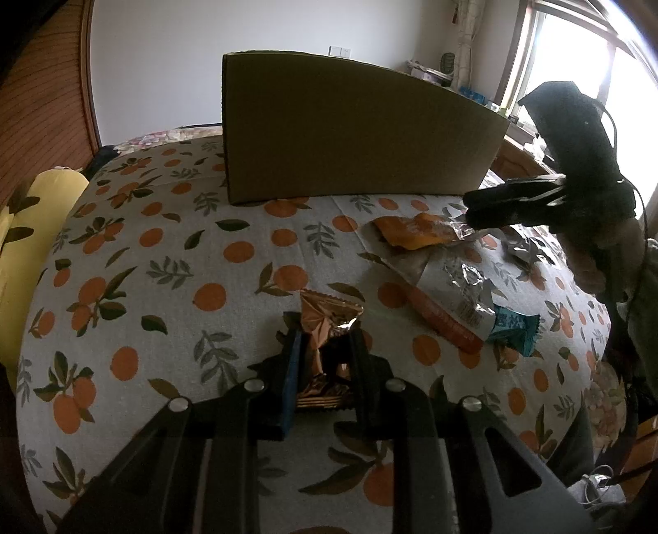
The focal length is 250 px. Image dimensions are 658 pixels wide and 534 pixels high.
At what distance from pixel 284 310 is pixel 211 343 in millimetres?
46

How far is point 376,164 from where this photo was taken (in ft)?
0.694

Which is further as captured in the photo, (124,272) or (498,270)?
(498,270)

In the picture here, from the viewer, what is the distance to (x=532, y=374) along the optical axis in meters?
0.133

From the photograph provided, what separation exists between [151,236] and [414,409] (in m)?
0.203

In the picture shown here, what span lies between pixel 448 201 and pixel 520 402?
0.231 metres

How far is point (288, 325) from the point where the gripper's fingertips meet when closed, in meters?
0.023

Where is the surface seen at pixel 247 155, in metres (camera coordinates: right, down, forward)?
(-0.058, -0.087, 0.167)

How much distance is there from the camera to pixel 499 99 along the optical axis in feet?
4.045

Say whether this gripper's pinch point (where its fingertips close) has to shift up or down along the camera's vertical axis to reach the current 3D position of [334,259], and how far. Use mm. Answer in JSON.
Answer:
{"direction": "up", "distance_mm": 44}

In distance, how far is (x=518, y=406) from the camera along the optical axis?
116 mm

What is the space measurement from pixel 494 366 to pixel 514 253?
151 mm

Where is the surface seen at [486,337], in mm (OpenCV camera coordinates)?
(104, 42, 136)

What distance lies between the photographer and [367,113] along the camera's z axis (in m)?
0.166

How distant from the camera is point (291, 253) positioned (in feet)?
0.569

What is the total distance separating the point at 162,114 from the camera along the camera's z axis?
1.307m

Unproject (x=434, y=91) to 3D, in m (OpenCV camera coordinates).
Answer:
(0.092, -0.154, 0.158)

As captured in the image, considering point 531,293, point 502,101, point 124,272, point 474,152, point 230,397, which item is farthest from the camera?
point 502,101

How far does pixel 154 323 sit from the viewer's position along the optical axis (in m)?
0.120

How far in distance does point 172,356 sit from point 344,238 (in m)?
0.144

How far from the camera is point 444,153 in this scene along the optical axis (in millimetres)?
221

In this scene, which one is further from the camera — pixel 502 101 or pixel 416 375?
pixel 502 101

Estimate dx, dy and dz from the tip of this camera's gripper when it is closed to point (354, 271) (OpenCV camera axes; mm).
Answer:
(19, -35, 41)

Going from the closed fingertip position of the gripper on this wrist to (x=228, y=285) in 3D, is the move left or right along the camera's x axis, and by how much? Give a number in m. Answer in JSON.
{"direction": "left", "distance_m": 0.060}

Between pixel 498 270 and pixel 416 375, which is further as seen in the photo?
pixel 498 270

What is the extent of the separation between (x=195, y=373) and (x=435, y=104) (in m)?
0.263

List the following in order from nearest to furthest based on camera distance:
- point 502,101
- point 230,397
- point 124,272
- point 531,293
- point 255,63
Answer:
point 230,397, point 255,63, point 124,272, point 531,293, point 502,101
